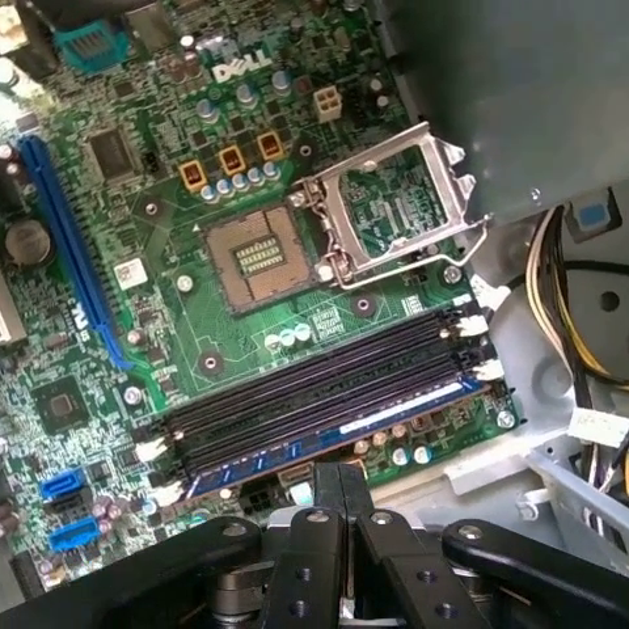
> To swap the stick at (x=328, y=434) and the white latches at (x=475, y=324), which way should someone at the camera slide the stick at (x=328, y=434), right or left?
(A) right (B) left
A
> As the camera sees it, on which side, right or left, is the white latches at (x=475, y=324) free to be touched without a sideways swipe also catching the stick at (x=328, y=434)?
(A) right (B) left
A
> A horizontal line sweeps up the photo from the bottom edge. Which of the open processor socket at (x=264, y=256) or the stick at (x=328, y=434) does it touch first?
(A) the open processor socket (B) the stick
B
